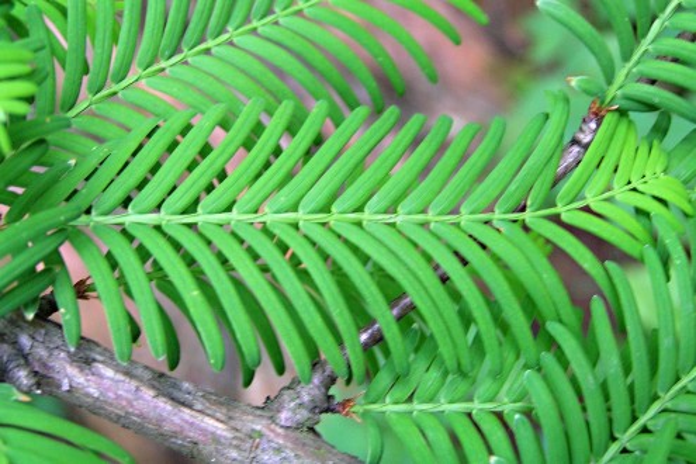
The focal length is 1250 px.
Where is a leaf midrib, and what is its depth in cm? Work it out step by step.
Position in the image: (348, 215)
Endpoints: (69, 224), (660, 173)
Apparent size = √((660 − 69)² + (224 − 173)²) = 593 px
Actual size ≈ 7.2 cm
Distance from the camera = focal length × actual size / apparent size = 1250 × 7.2 / 593 = 15.2 cm
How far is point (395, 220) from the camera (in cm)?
15.2
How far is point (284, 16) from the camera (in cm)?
16.8
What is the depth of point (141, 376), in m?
0.155
